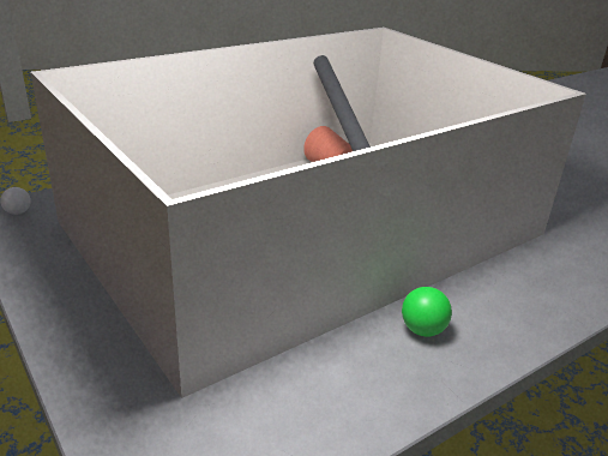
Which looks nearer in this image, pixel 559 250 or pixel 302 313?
pixel 302 313

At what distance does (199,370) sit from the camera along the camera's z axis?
60.0 centimetres

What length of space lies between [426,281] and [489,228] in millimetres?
120

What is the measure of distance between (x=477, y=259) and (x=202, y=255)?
17.48 inches

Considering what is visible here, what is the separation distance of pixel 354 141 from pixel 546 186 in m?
0.28

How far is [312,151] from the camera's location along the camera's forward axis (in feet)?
3.42

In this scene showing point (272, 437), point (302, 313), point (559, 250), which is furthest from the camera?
point (559, 250)

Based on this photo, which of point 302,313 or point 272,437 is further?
point 302,313

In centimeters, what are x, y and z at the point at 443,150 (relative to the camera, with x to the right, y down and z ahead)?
(15.5, -8.6, 67.3)

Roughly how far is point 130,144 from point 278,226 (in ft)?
1.30

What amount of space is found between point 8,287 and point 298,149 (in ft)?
1.73

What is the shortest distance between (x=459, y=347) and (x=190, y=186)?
50.2 centimetres

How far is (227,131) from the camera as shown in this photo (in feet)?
3.17

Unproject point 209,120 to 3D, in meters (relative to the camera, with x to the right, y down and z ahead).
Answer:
(-0.147, -0.167, 0.938)

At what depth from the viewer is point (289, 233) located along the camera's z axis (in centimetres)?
58.8

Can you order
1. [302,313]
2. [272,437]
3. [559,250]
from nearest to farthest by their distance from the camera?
[272,437]
[302,313]
[559,250]

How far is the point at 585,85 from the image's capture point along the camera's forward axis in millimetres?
1583

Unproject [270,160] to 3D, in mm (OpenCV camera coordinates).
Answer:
(-58, -117, 1047)

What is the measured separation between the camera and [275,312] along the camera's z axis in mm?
629

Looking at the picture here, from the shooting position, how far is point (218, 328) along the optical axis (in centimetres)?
59.0

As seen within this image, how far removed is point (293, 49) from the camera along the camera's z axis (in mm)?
971

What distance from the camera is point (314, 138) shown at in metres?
1.04
